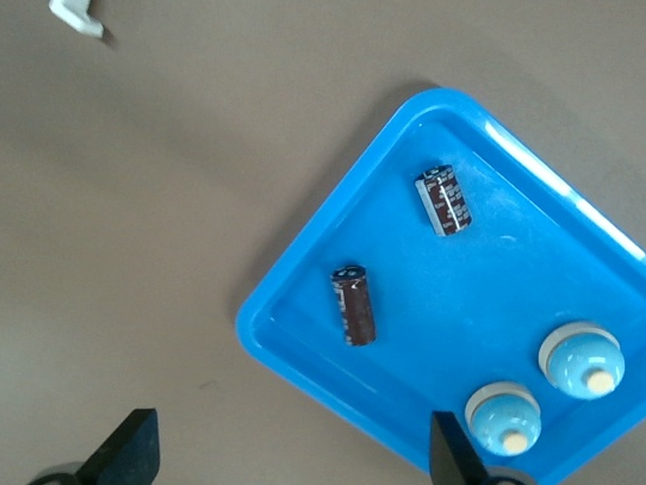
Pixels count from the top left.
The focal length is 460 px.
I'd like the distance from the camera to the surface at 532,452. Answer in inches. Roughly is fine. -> Approximately 17 in.
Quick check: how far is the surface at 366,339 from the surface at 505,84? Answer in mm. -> Roughly 220 mm in a straight line.
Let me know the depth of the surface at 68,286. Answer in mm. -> Approximately 411 mm.
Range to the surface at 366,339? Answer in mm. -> Roughly 376 mm from the viewpoint.
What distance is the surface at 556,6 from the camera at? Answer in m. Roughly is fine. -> Maybe 0.32 m.
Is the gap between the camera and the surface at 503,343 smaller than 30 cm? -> No.
